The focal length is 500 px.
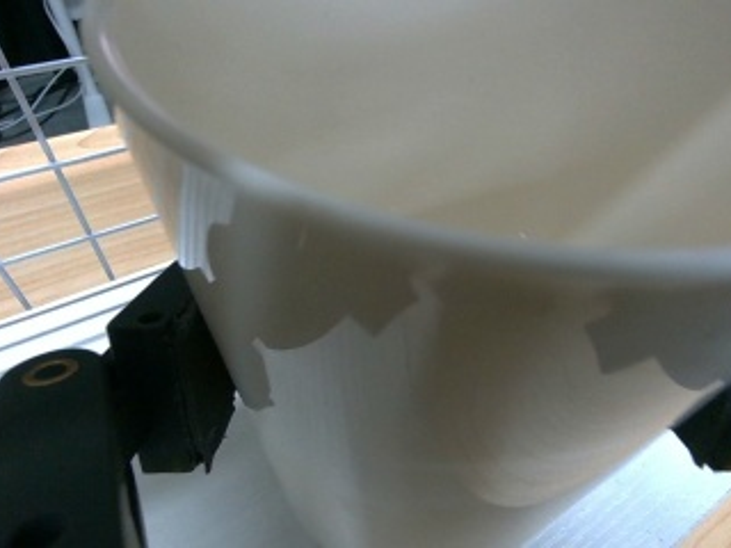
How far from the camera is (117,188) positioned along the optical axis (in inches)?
9.02

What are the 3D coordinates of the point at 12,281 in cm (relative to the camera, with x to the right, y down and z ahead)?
(-10.7, 0.2, 15.8)

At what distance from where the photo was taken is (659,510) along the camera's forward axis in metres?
0.12

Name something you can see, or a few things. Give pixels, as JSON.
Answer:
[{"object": "cream-white paper cup", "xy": [464, 377]}]

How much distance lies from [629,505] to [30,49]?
6.400ft

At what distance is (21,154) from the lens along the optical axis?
25.3cm

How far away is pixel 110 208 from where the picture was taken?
8.63 inches

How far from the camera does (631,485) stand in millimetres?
122

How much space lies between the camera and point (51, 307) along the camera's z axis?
0.17m

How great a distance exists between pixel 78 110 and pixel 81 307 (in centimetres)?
177.4

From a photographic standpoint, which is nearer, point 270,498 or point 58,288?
point 270,498

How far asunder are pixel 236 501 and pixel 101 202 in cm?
15.8

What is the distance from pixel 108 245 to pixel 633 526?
0.20m

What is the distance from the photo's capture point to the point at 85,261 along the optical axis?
194mm

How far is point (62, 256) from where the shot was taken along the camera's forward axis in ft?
0.64

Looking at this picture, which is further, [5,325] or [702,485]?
[5,325]

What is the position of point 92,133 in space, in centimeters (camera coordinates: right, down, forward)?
(-14.4, -7.5, 27.2)

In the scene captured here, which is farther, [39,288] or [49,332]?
[39,288]
